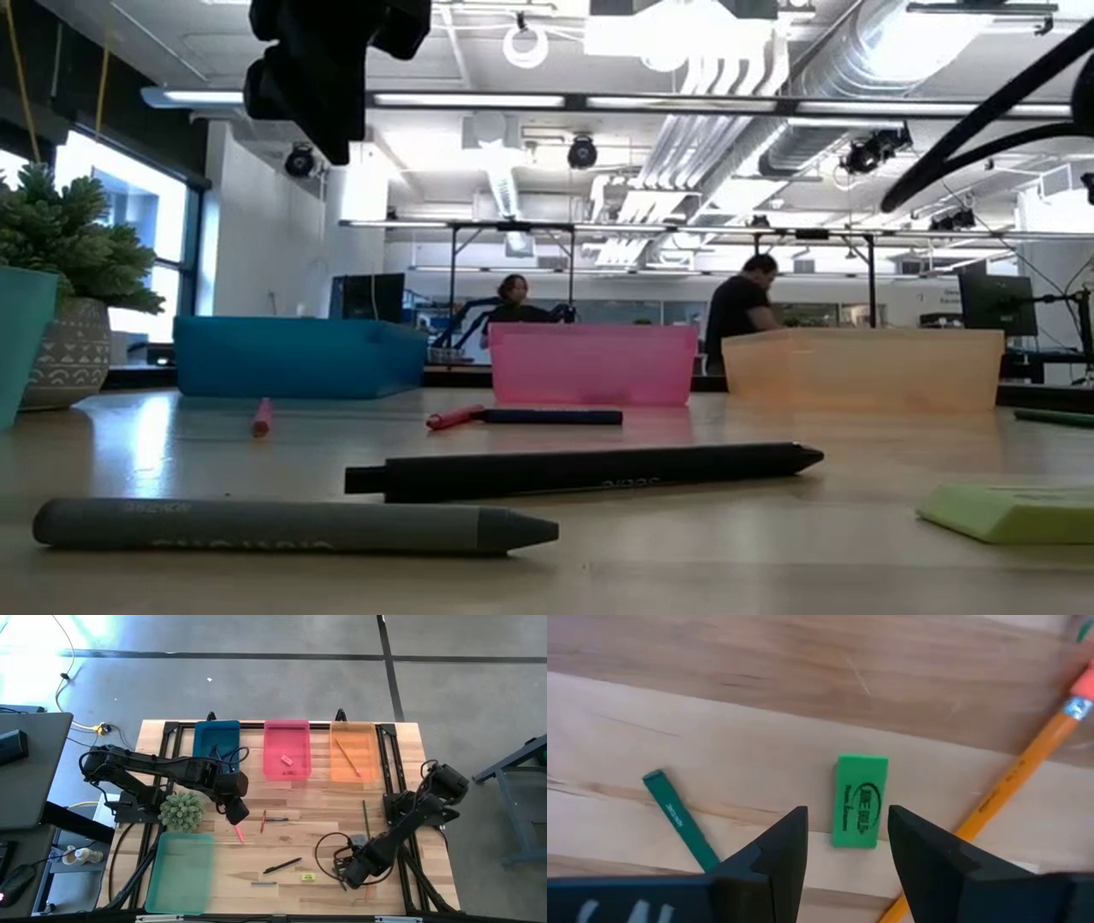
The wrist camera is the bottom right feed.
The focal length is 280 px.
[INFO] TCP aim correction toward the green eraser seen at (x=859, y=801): Right by 3 mm; up by 3 mm.
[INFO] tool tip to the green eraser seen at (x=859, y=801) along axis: 8 mm.
